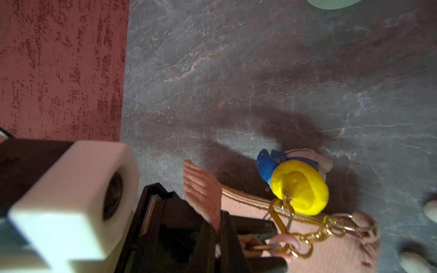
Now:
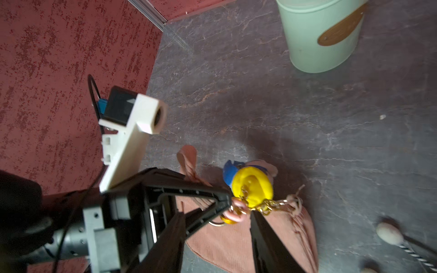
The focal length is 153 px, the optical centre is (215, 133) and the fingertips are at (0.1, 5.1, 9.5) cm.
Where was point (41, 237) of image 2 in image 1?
out of view
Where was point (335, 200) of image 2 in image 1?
[367, 176]
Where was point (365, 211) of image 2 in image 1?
[409, 187]
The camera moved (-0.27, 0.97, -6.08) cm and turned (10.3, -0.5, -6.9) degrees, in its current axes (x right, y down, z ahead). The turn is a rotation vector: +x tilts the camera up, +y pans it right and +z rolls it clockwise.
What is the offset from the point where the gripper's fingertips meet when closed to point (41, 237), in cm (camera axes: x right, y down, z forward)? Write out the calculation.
Match in image 1: out of view, so can't triangulate
Depth ~ 12.5 cm
Right of the camera ~ -14.2 cm
Down from the camera ~ 7.9 cm
From the fingertips = (right, down, depth) - fingertips = (-14.2, 7.9, 12.5) - (0.1, 5.1, 9.5) = (-14.3, 2.8, 3.0) cm
Between the fingers? no
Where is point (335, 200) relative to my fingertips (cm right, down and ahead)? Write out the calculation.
Match in image 1: (367, 176)
Lens distortion: small
With the camera's turn undone = (367, 176) rotated by (-10.3, 0.5, 6.9) degrees = (374, 229)
Shift in x = 374 - 335 = 39 px
Pixels from centre = 374 - 215 = 159 px
Depth = (focal length * move right - pixels from centre * move ahead) / shift = (153 * (-0.27) - 159 * (-6.08)) / 39 = (-41.31 - (-966.72)) / 39 = 925.41 / 39 = 23.7 cm
Right of the camera ~ 18.6 cm
Down from the camera ~ 9.7 cm
From the fingertips = (right, down, depth) - fingertips = (18.6, 9.7, 23.7) - (0.1, 5.1, 9.5) = (18.5, 4.6, 14.2) cm
Between the fingers? no
